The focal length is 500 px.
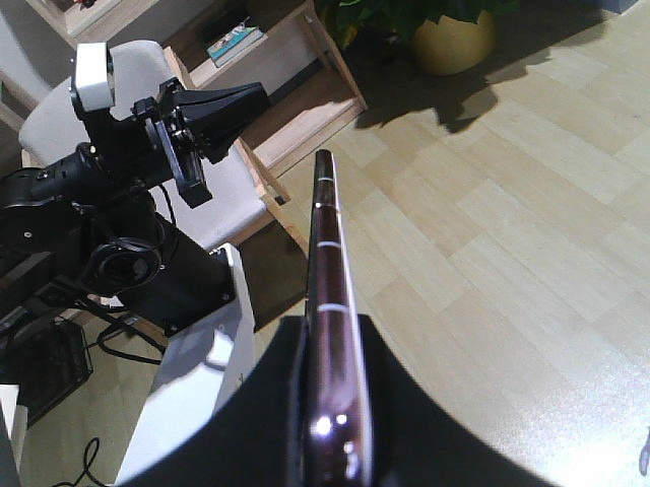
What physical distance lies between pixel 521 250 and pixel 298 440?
134.0 centimetres

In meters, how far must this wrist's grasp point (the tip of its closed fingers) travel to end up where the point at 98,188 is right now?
0.336

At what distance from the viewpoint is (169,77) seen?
130.9 centimetres

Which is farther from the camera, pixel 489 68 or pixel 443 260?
pixel 489 68

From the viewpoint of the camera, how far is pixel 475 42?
169.7 centimetres

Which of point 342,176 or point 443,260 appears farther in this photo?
point 342,176

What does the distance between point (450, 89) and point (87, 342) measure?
162.4cm

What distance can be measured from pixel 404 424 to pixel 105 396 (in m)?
1.879

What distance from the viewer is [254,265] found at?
1.726 m

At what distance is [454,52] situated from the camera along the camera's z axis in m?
1.711

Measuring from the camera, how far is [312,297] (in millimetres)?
115

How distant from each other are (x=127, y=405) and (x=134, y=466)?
1303mm

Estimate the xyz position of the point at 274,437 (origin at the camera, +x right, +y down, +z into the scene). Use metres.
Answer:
(-0.007, 0.028, 0.068)

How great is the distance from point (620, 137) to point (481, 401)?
2.654 ft

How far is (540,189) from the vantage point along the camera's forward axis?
4.557 ft

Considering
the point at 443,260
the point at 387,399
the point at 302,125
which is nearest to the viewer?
the point at 387,399

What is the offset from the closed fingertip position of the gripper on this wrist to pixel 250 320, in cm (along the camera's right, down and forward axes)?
(-8.7, 7.5, 45.3)

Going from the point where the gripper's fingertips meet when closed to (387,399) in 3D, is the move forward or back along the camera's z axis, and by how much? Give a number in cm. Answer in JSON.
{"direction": "back", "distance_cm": 4.0}

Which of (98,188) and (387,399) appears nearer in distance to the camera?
(387,399)

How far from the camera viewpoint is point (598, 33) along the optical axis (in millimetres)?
1614

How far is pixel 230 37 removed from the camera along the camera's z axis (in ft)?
5.230

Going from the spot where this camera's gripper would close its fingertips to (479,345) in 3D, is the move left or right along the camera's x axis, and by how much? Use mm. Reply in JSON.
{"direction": "right", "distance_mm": 368}

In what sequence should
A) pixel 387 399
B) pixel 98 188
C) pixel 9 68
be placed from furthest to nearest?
pixel 9 68 → pixel 98 188 → pixel 387 399

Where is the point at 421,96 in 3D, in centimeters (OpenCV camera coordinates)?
(34.2, -47.2, 181.0)

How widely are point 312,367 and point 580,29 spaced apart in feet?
6.228

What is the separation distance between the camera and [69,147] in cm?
130.2

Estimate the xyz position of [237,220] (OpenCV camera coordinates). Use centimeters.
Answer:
(-21.6, -1.7, 121.0)
